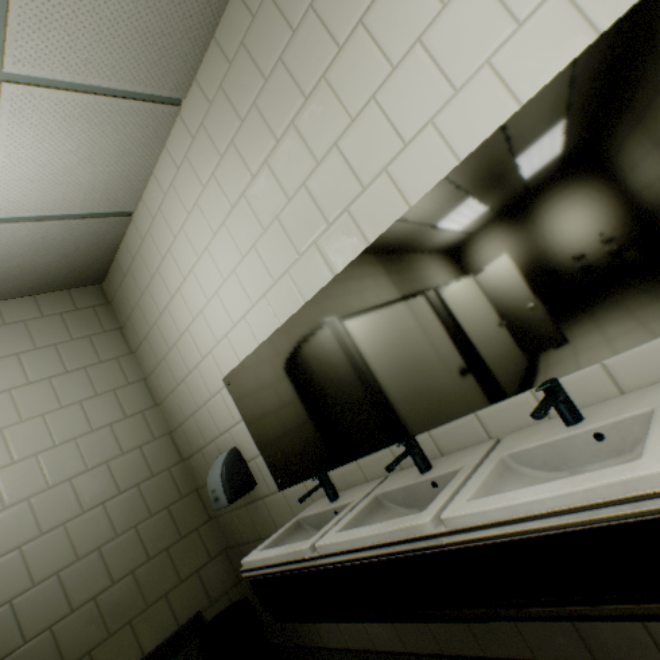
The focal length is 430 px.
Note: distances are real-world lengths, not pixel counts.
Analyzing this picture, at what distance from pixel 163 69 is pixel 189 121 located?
0.31 m

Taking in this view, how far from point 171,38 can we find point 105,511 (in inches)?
117

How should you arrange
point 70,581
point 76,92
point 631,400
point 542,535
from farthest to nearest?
point 70,581, point 76,92, point 631,400, point 542,535

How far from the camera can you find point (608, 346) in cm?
136

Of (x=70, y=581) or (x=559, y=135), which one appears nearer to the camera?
(x=559, y=135)

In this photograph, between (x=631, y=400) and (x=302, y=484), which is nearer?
(x=631, y=400)

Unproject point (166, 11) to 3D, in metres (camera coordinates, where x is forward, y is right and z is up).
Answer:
(1.89, -0.74, 1.45)

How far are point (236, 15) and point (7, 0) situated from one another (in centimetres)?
92

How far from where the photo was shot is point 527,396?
1.57m

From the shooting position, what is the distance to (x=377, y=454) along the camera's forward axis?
6.97 ft

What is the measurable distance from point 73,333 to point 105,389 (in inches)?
21.0

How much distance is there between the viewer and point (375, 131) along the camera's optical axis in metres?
1.68

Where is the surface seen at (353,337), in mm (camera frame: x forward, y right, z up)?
(2034, 110, -32)

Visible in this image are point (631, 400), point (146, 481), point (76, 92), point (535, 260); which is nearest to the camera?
point (631, 400)

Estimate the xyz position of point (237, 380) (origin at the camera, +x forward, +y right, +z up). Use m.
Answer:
(2.76, -0.59, -0.32)

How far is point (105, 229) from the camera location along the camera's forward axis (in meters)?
3.09

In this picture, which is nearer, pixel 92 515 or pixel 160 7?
pixel 160 7

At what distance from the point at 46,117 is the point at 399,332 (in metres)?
2.00

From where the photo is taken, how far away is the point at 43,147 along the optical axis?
2.21 metres

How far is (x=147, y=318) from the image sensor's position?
3371mm

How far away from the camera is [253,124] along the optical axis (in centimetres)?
210

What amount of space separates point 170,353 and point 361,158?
2205mm

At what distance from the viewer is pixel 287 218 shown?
212 cm
